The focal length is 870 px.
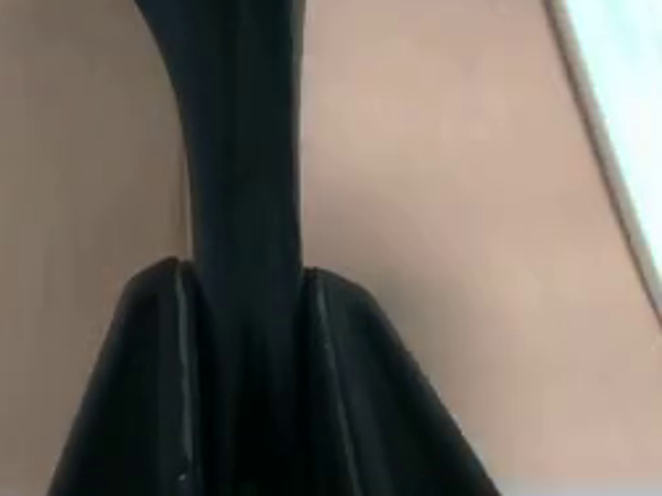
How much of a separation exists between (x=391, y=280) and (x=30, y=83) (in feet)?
0.31

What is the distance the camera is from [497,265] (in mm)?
196

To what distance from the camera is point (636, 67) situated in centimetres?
20.8

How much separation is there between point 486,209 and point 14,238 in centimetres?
10.5

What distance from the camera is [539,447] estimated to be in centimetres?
18.8

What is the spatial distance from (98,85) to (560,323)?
0.12 meters

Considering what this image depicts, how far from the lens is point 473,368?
0.19 meters

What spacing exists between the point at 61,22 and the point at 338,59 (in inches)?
2.63

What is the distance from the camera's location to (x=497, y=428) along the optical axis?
0.614ft

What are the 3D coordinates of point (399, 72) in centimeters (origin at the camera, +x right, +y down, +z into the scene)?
(1.5, -4.1, 21.1)

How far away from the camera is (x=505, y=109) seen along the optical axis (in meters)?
0.21

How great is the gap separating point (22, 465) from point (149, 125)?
0.08 m

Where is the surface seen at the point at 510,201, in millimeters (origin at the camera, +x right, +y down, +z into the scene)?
(38, -10, 201)

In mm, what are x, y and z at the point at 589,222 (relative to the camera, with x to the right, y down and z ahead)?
(55, -5, 201)

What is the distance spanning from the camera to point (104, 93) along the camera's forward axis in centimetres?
20.0

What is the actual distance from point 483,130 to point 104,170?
3.41 inches

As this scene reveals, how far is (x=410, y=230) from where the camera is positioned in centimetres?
19.7

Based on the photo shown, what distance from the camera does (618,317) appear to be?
195 mm
